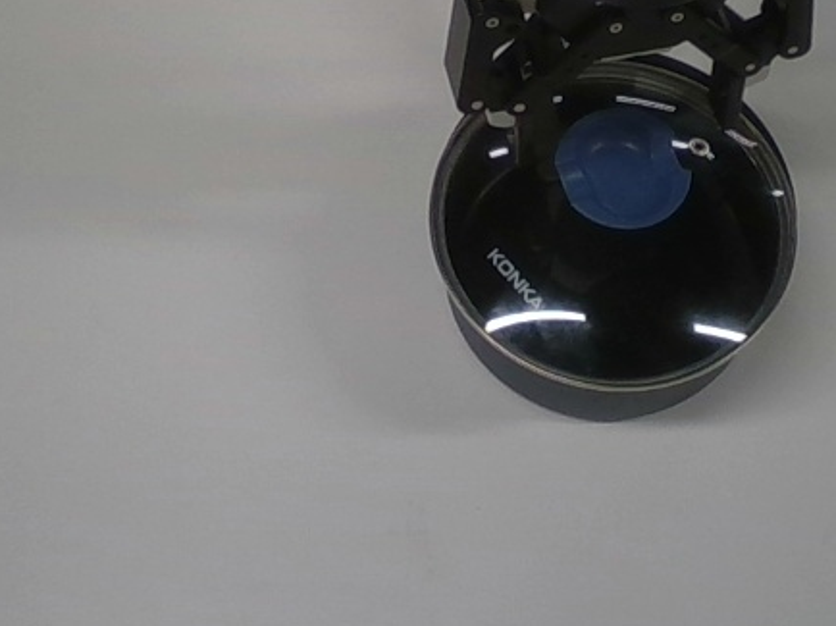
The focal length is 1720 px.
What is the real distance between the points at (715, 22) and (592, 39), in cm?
6.5
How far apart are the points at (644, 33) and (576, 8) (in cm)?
3.5
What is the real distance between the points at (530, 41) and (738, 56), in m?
0.088
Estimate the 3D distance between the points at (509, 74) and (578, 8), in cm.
5.3
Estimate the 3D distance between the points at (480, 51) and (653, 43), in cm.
7.4
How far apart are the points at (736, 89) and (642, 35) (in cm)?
6.4
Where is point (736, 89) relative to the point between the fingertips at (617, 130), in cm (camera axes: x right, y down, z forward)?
5.0, -1.7, -2.1
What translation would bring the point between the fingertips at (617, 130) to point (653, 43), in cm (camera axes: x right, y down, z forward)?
1.1, -3.5, -5.7
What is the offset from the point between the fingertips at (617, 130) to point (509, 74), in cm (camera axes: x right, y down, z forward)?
-4.8, -2.3, -4.5
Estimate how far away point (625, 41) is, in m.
0.692
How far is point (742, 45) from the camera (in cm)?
71.3
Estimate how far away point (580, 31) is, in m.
0.679
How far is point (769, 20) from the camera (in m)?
0.725
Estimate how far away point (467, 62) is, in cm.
67.9
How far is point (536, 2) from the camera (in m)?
0.670
